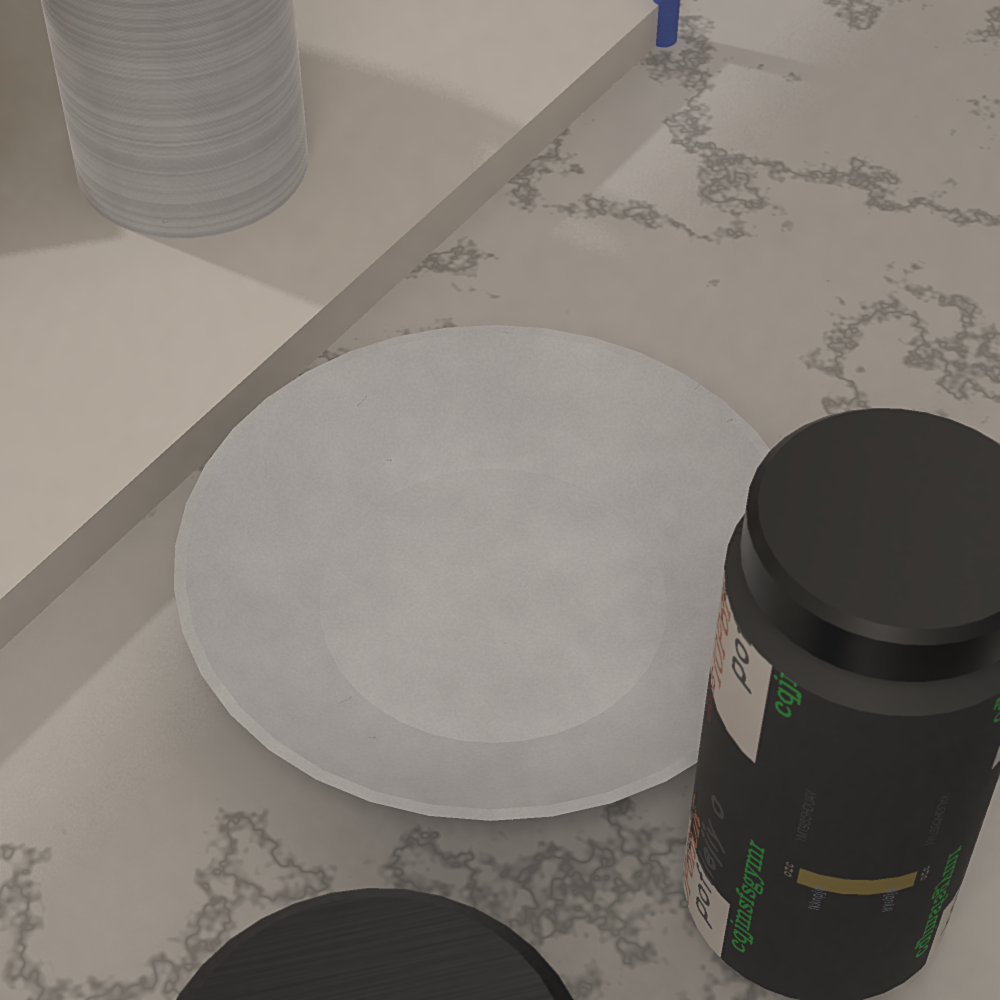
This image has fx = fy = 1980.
[INFO] estimated depth of the jar at (850, 705): 0.359 m
[INFO] viewer distance to the plate at (470, 569): 0.525 m
[INFO] camera range to the point at (289, 969): 0.333 m
[INFO] the point at (995, 807) vs the point at (86, 335) nearer: The point at (995, 807)
[INFO] the point at (208, 946) z-depth: 0.457 m
[INFO] the point at (414, 966) range from camera: 0.333 m
[INFO] the point at (332, 854) depth (from camera): 0.473 m
[INFO] sensor-to-point at (719, 512) distance: 0.525 m
